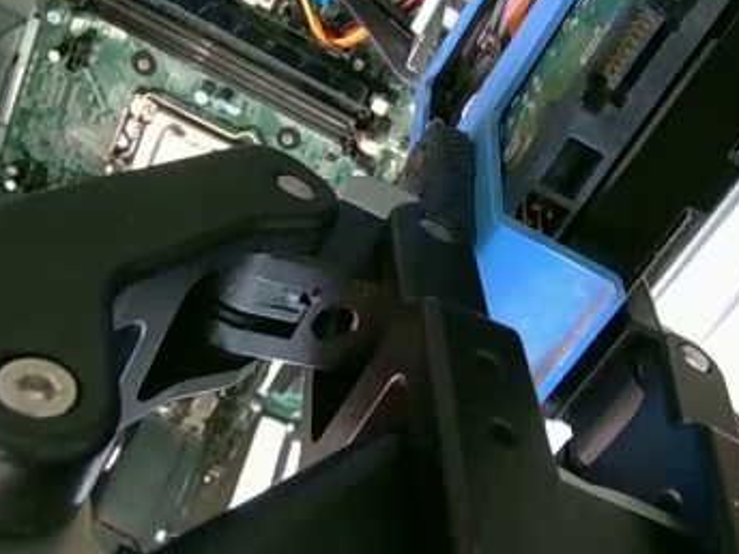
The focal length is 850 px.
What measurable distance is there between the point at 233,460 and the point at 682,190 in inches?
14.85

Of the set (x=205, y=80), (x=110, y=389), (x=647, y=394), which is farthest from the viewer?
(x=205, y=80)

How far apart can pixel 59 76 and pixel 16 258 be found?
374 millimetres

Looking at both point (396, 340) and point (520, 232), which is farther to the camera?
point (520, 232)

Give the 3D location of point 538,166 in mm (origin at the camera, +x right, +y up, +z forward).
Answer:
(27, 18, 136)

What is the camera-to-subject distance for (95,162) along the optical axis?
44.4 centimetres

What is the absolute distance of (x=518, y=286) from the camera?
12.8cm

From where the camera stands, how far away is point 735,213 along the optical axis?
1.408ft

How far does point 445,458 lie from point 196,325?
0.142 feet

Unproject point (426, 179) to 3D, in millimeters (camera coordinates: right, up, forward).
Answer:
(10, 16, 139)

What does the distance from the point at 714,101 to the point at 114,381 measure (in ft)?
0.311

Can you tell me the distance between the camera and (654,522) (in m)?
0.087

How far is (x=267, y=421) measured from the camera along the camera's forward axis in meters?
0.510

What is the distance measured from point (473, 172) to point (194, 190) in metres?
0.059

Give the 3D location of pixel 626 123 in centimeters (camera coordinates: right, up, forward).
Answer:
(4.0, 2.4, 12.9)

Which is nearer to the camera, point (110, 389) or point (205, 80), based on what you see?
point (110, 389)

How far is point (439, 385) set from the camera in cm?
8.2

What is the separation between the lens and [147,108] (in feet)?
1.379

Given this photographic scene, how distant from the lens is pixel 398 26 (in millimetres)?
328

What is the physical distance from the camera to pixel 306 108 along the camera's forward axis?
15.97 inches

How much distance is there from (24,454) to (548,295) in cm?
8.2

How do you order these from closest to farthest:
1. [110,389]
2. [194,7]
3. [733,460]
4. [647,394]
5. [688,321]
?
[110,389] < [733,460] < [647,394] < [194,7] < [688,321]

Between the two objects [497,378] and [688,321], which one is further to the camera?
[688,321]
